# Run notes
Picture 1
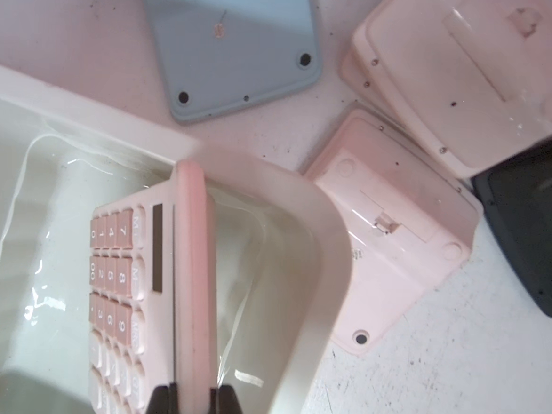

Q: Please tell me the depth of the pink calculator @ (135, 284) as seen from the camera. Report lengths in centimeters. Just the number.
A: 11.8
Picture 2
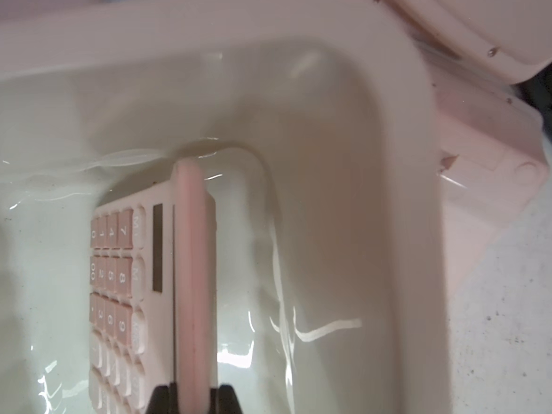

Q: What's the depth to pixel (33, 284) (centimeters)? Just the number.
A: 17.4
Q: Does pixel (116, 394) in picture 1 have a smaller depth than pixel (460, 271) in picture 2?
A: yes
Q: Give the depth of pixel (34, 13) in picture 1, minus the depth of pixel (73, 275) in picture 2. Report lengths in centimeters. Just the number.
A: 4.9
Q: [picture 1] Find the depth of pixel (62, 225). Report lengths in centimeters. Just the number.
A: 23.2
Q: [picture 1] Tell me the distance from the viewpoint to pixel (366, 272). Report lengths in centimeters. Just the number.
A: 25.3
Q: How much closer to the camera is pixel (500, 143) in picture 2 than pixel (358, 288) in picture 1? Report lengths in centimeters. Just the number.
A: 5.2
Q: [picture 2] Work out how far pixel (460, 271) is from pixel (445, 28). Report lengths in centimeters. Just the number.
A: 13.2
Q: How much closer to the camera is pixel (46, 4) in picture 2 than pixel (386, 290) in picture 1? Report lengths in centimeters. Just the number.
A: 7.4
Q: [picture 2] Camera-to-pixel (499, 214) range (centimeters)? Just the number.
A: 21.3
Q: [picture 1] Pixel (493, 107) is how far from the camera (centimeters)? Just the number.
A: 21.9
